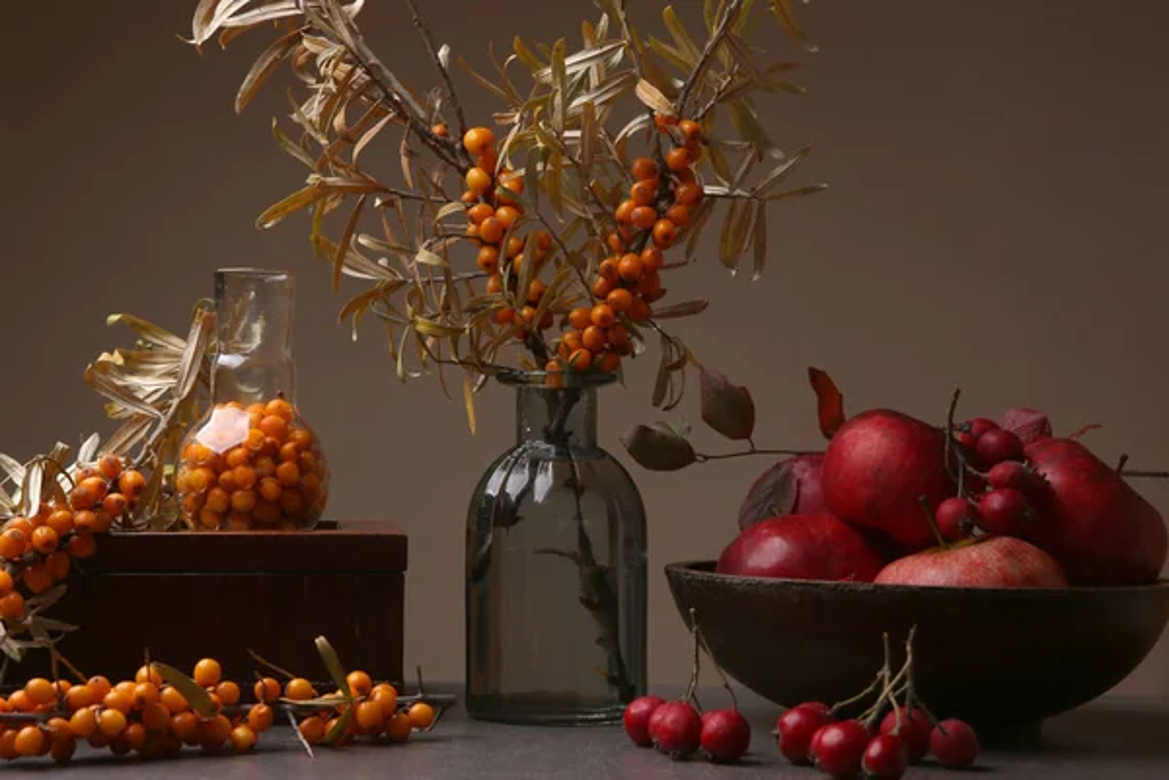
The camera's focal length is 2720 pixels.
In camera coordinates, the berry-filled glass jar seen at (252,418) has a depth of 104.6 cm.
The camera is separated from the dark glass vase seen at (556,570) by 101.7 cm.
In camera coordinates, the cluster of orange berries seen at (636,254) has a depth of 101.0 cm.
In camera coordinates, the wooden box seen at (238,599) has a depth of 102.0 cm.
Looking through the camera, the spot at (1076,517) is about 96.9 cm away.
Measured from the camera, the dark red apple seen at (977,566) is 94.0 cm away.
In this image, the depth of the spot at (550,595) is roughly 101.6 cm.
